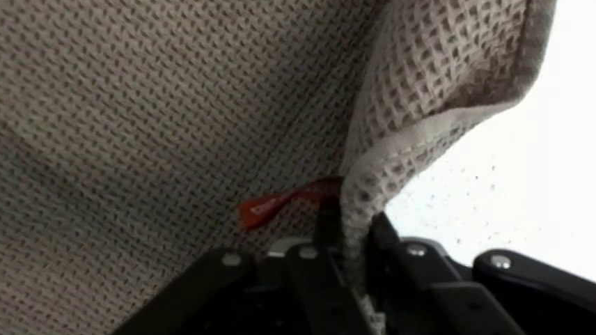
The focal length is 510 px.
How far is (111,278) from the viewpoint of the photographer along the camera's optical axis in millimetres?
216

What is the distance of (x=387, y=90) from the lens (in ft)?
0.520

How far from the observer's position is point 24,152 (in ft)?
0.638

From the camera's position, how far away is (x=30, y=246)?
203 mm

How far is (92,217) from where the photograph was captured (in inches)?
8.17

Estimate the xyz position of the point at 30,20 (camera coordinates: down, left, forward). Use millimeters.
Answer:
(-55, 100, 183)

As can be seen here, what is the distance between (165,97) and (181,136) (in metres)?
0.017

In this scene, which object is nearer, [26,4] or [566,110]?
[26,4]

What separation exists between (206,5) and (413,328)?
144mm

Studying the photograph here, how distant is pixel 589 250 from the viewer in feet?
0.957

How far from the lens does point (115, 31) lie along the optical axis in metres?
0.192

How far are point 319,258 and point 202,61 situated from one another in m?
0.114

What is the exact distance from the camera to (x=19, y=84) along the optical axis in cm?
18.6

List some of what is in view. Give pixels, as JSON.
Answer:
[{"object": "red scrap", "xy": [265, 207]}]

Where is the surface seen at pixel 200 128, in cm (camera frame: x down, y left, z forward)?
(-1.6, 4.1, 21.2)

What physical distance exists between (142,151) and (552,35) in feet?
0.638

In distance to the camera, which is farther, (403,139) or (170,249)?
(170,249)
